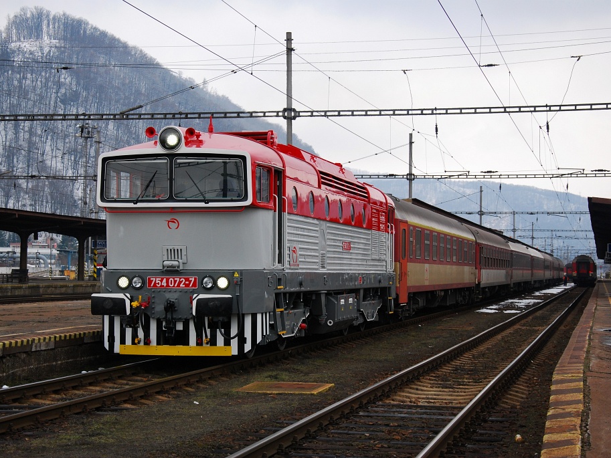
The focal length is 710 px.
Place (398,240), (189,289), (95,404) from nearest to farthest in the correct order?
(95,404), (189,289), (398,240)

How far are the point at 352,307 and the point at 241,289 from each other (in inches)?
234

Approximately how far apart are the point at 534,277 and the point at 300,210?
51363 mm

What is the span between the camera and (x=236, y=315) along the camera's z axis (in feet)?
37.5

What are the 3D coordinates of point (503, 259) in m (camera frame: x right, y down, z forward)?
(12.13, 1.84, 43.94)

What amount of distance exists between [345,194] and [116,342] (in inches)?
273

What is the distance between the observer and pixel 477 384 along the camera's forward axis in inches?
450

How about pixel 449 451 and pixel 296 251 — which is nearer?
pixel 449 451

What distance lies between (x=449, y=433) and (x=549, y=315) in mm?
23730

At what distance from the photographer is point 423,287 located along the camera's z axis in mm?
24628

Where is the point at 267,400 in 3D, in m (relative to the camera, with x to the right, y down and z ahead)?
(-0.52, 2.33, 9.71)

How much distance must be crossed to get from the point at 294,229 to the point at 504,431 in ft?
19.8

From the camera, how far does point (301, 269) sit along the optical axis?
44.5ft

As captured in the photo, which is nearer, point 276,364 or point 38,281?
point 276,364

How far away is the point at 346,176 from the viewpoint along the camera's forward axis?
17.3 meters

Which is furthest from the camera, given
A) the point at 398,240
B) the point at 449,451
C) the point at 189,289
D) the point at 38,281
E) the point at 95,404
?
the point at 38,281

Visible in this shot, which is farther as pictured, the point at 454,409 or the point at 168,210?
the point at 168,210

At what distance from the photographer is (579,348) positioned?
48.4ft

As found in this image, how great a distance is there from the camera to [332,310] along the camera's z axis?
15401 mm

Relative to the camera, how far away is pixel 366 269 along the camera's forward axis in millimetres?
18104

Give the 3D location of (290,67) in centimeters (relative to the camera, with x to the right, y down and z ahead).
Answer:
(-50, -543, 2403)

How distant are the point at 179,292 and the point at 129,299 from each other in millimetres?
808

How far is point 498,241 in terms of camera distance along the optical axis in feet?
141
